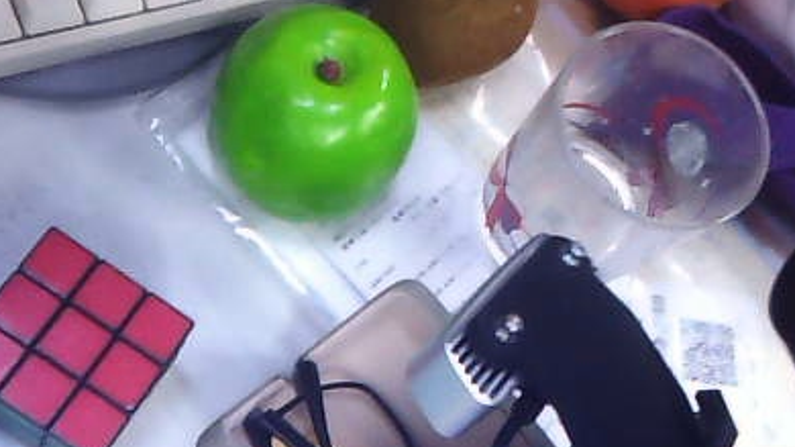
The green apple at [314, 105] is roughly 7 centimeters across.
